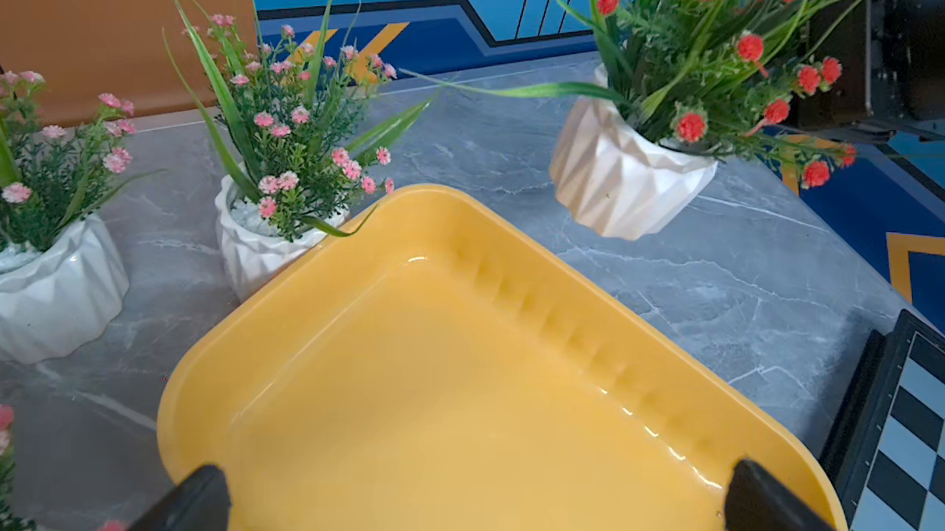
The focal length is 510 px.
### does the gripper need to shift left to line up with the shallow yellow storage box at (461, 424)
yes

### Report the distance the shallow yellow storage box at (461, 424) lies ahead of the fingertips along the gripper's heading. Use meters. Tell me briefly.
Looks like 0.192 meters.

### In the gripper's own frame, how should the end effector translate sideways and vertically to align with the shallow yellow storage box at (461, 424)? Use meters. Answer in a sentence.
Shift 0.014 meters left and 0.206 meters down.

